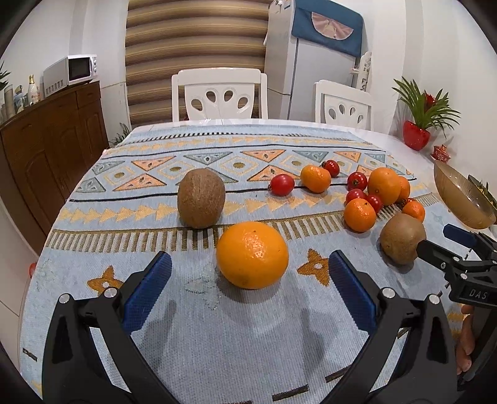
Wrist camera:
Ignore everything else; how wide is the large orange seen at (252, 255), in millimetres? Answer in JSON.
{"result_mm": 54}
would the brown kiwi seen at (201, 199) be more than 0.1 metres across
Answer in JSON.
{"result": false}
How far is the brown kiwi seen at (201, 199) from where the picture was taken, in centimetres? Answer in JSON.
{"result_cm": 17.0}
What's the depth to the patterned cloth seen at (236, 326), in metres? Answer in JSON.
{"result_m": 0.119}
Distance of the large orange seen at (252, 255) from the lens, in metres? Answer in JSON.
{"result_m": 0.125}
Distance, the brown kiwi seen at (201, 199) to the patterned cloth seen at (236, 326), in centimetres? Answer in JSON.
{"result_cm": 11.2}
